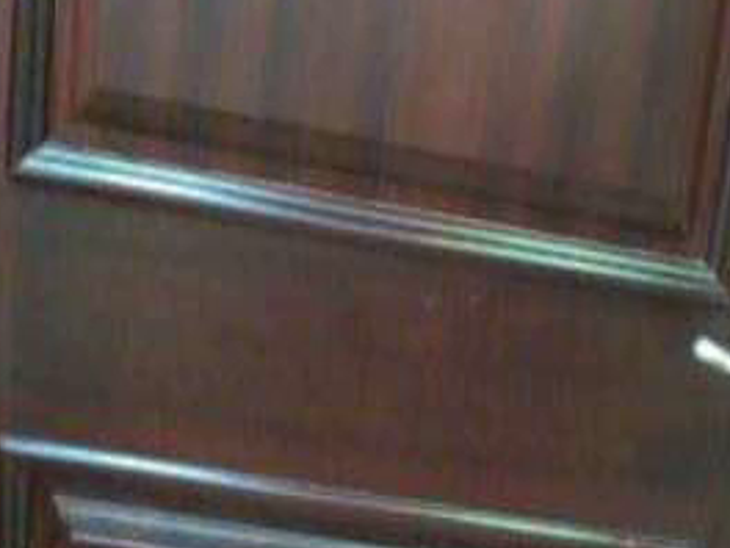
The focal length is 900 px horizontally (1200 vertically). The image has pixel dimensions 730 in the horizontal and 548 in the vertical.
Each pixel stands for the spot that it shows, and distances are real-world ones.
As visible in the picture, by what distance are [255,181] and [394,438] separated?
153 millimetres

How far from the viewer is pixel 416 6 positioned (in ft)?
1.867

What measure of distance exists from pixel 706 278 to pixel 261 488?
0.312m

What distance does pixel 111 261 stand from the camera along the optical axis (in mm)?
595

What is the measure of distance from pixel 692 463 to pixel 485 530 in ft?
0.476

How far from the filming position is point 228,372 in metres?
0.599

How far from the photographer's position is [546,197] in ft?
1.895

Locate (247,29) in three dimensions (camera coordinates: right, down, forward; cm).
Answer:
(-7.0, -11.1, 57.6)

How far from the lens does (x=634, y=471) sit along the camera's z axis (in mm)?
594

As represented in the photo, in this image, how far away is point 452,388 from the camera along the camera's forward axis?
1.947 ft

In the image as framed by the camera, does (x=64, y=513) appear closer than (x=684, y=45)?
No

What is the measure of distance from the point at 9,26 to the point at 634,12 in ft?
1.252

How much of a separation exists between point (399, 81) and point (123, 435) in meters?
0.249

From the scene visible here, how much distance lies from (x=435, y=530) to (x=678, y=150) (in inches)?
9.67

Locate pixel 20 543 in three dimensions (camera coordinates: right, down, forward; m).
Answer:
(-0.227, 0.136, 0.619)

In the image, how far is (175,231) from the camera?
1.936ft

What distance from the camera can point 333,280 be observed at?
23.19 inches

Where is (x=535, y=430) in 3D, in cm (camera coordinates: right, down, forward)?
(11.4, 7.8, 59.4)

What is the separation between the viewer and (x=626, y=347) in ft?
1.919
